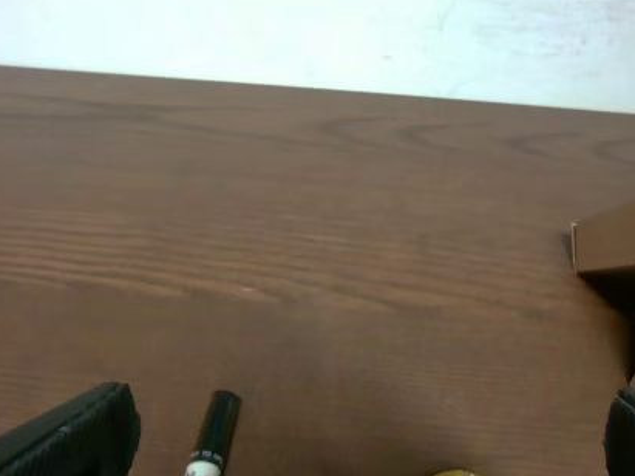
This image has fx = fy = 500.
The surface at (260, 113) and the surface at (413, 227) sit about 235 mm from each other.
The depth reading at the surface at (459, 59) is 542 mm.
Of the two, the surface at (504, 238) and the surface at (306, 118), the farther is the surface at (306, 118).
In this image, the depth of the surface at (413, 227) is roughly 391 mm.
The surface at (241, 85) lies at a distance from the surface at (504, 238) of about 363 mm.
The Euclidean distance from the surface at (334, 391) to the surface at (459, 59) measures 415 mm.
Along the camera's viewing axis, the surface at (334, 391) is 278 mm out.
